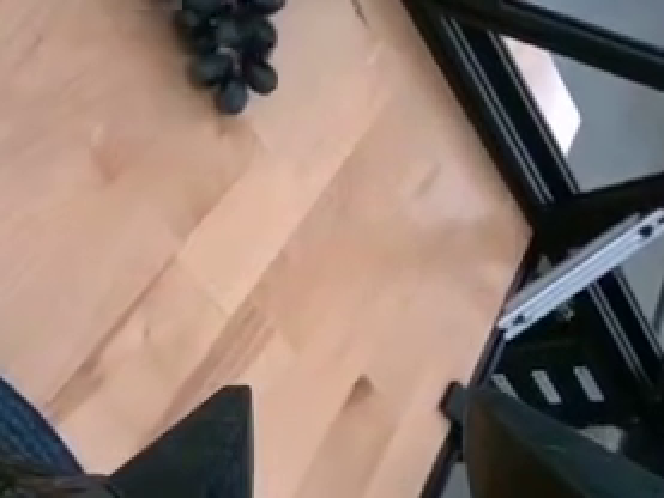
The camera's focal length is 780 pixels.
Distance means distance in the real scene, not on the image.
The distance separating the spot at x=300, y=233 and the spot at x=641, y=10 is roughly 364.7 centimeters.
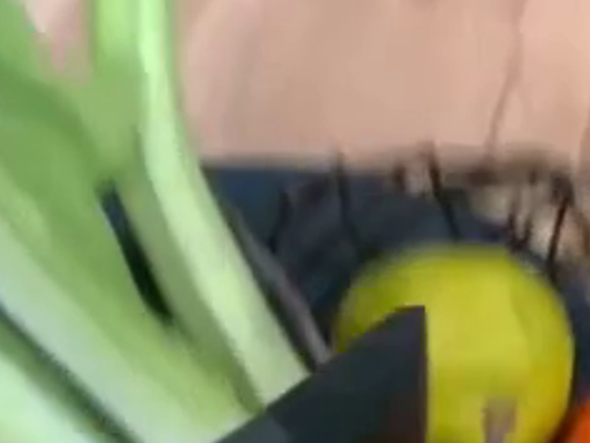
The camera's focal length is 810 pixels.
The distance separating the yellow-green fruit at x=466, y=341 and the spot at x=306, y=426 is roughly 15.3 centimeters.
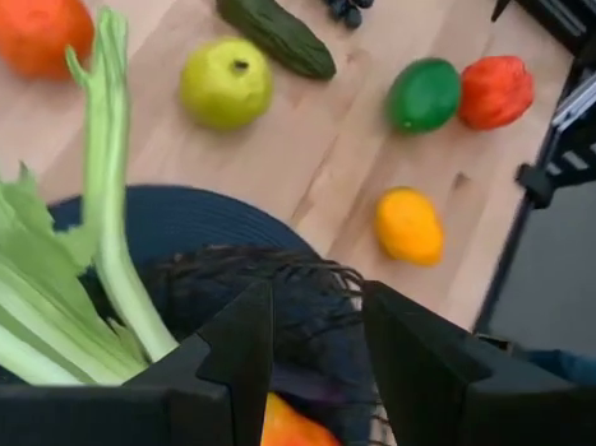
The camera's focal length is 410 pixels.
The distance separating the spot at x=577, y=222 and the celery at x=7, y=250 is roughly 199.4 centimeters.
